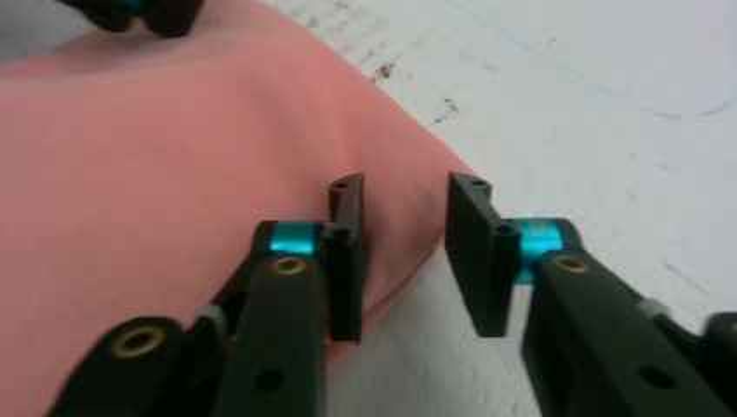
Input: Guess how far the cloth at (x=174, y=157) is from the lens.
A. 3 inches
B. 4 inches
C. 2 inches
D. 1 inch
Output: B. 4 inches
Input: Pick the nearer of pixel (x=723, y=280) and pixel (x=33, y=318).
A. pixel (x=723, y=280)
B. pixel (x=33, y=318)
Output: B. pixel (x=33, y=318)
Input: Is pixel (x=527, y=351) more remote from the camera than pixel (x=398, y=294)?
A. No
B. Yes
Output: A. No
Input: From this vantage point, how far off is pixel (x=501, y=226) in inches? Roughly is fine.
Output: 3 inches
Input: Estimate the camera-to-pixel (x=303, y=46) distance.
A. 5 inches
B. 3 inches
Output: A. 5 inches
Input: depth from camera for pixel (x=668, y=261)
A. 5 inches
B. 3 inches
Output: A. 5 inches
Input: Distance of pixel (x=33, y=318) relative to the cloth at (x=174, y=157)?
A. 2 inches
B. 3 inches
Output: A. 2 inches
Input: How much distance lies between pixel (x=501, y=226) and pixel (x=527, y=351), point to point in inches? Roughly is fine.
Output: 1 inch
